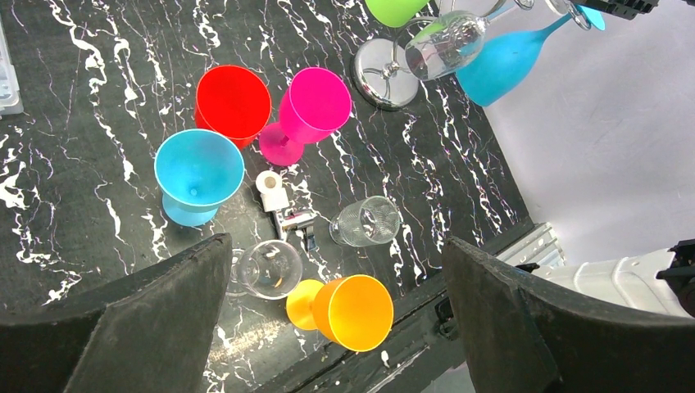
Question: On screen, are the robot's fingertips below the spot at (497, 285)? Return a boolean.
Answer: False.

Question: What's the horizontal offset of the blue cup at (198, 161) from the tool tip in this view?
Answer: Left: 0.162 metres.

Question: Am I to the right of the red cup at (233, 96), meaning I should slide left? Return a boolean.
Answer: True

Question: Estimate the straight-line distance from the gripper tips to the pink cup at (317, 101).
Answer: 0.371 metres.

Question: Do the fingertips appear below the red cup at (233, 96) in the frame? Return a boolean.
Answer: True.

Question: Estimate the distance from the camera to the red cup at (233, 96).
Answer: 0.424 metres.

